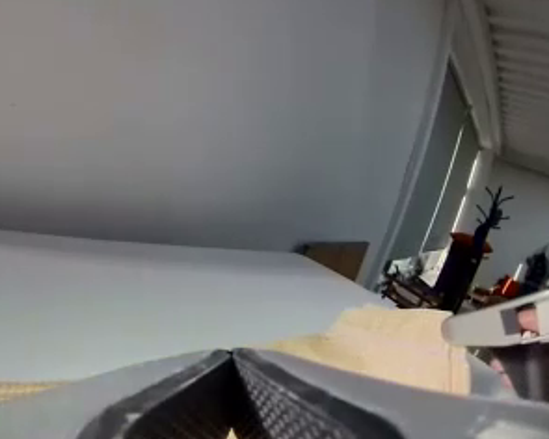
Given the spot at pixel (x=118, y=294) and the spot at pixel (x=313, y=175), return the one closer to the camera. the spot at pixel (x=118, y=294)
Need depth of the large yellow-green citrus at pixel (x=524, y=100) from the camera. large yellow-green citrus not found
which is deeper the spot at pixel (x=127, y=226) or the spot at pixel (x=412, y=99) the spot at pixel (x=412, y=99)
Find the tabletop and give the pixel. (x=10, y=285)
